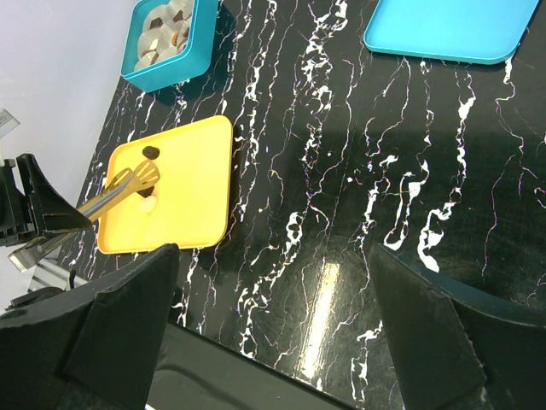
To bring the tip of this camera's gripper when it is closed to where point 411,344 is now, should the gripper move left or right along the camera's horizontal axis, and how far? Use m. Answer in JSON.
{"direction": "right", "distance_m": 0.044}

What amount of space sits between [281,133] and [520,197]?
312 mm

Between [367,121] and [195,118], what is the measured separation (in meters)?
0.316

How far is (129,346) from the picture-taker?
101 millimetres

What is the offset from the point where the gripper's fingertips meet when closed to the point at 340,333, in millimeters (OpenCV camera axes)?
(78, 128, 243)

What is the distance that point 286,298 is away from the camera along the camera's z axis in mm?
437

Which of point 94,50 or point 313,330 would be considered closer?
point 313,330

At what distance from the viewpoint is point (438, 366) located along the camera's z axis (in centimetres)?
8.7

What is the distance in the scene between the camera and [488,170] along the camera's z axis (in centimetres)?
35.8

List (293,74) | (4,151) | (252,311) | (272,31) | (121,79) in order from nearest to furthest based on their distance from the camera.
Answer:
(252,311)
(293,74)
(272,31)
(4,151)
(121,79)

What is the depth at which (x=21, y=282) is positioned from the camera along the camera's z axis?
729mm

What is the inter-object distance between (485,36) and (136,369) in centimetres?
47.9

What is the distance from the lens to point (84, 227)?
1.495ft

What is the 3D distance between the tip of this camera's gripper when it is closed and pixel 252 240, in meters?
0.336

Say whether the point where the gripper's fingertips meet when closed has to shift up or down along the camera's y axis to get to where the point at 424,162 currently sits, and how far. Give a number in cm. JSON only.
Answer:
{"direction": "up", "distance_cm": 7.4}

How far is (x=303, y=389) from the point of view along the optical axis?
39.6cm

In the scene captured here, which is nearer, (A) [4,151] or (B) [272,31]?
(B) [272,31]

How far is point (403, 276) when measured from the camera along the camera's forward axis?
0.111 metres

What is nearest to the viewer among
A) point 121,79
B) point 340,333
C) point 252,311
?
point 340,333

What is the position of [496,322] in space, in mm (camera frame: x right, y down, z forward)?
(43, 22, 64)

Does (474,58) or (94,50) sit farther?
(94,50)

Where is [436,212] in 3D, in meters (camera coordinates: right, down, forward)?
(0.179, 0.004, 0.373)

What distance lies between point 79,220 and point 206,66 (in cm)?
35.6

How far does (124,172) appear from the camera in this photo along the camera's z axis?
22.79 inches

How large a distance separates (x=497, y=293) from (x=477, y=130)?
0.584ft

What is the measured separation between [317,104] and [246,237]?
22.0 centimetres

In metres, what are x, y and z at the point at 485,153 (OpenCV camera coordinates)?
(0.230, -0.061, 0.363)
